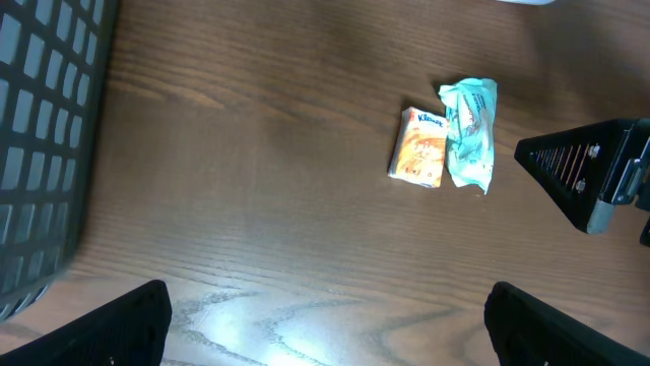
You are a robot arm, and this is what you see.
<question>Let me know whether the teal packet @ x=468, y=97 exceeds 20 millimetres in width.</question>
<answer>yes</answer>
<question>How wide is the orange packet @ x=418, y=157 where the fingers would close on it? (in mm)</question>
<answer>49 millimetres</answer>
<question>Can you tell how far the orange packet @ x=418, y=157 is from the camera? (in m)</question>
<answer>0.333 metres</answer>
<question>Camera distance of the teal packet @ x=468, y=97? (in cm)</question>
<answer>33.7 centimetres</answer>
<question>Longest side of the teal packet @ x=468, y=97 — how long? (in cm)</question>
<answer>11.2 centimetres</answer>
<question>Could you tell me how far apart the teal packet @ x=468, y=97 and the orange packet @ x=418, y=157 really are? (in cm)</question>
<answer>8.1 centimetres</answer>
